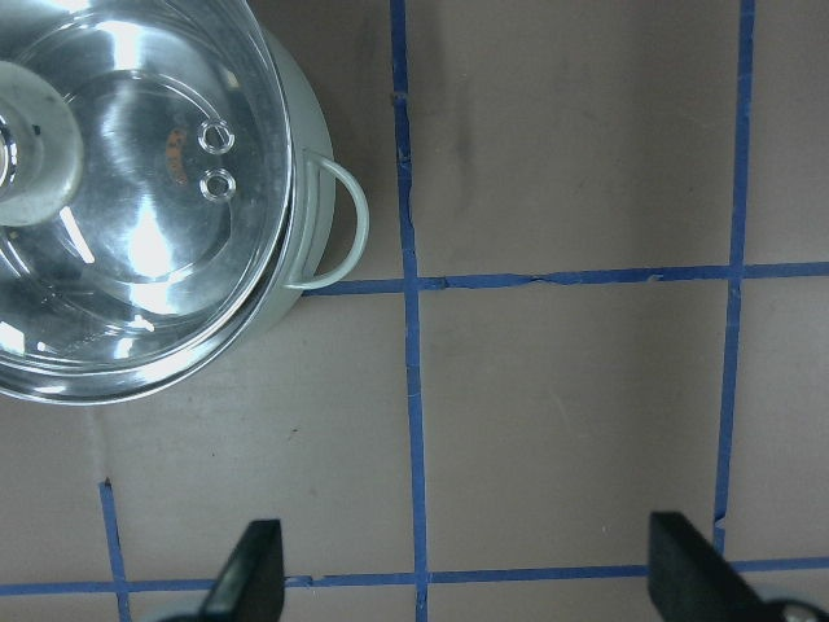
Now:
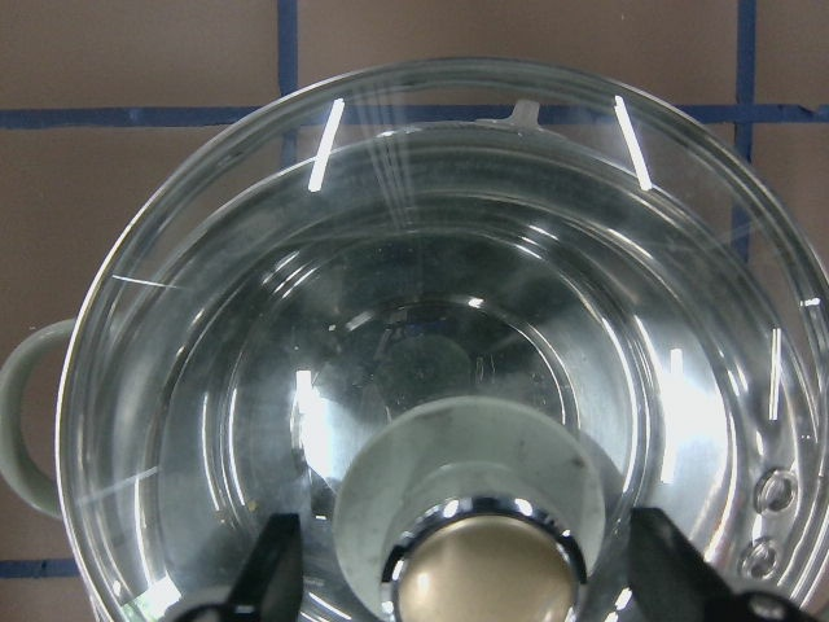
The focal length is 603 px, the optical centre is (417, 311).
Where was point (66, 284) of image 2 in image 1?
out of view
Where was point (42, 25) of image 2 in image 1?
out of view
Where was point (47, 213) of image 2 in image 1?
out of view
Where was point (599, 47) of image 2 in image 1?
out of view
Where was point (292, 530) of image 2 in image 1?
on the gripper
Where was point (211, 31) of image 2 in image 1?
out of view
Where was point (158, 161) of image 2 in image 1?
out of view
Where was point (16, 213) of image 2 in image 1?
out of view
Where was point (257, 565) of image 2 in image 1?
on the gripper
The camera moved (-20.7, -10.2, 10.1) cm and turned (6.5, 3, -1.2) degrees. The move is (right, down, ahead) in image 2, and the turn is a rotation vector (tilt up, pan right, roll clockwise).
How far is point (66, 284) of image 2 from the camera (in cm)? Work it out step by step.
Match in image 1: out of view, so can't triangulate
Depth by eye ≈ 31.3 cm
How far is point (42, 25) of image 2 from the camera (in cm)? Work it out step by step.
Match in image 1: out of view, so can't triangulate
Depth by eye ≈ 30.3 cm
